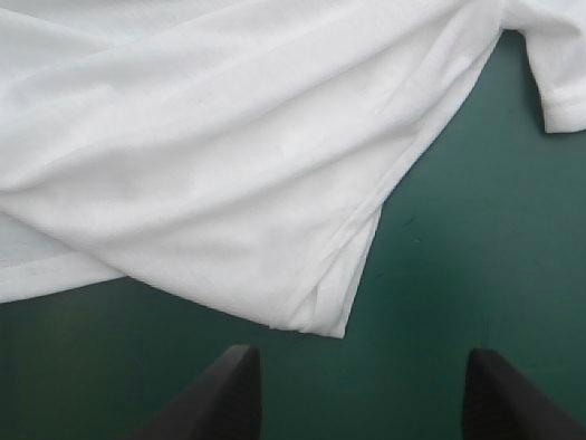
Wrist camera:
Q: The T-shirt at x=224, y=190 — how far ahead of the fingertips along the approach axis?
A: 14.3 cm
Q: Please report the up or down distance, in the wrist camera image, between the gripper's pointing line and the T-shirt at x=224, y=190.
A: up: 0.6 cm
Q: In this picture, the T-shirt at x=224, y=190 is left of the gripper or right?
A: left
